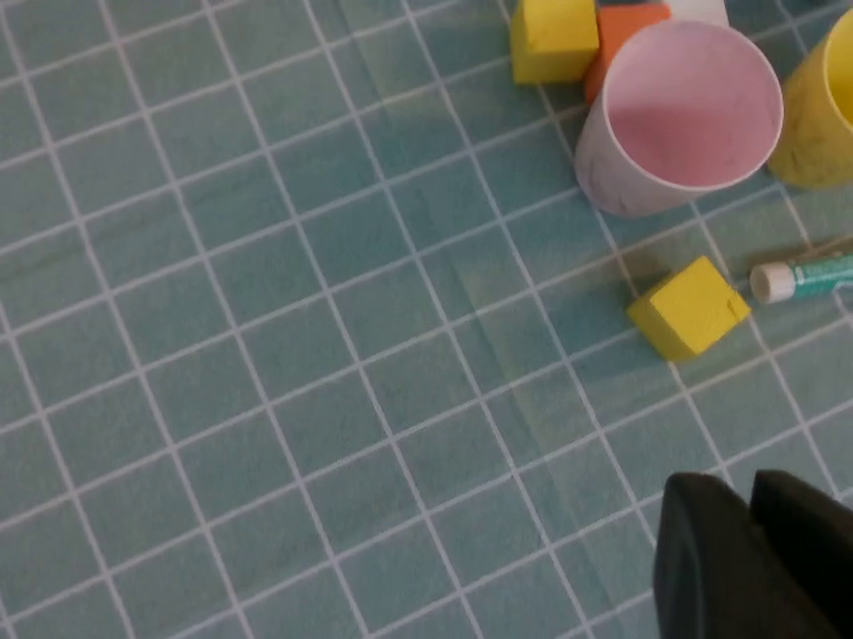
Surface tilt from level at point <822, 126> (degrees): 85
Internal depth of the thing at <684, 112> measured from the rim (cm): 8
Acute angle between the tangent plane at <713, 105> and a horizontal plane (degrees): 81
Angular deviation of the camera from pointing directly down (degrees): 10
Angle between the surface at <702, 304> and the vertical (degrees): 90
